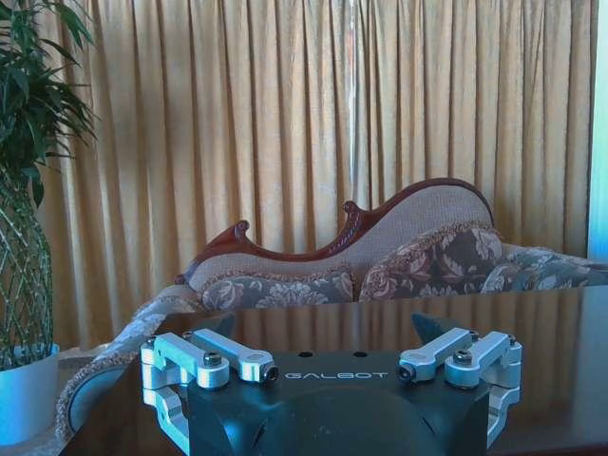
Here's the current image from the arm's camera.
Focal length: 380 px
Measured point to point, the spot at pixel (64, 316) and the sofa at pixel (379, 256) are 6 feet apart.
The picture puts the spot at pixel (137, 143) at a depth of 7 feet.
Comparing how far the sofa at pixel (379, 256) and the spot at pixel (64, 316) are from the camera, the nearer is the sofa at pixel (379, 256).
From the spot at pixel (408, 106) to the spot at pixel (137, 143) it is 6 feet.
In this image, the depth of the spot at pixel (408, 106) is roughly 8 feet.
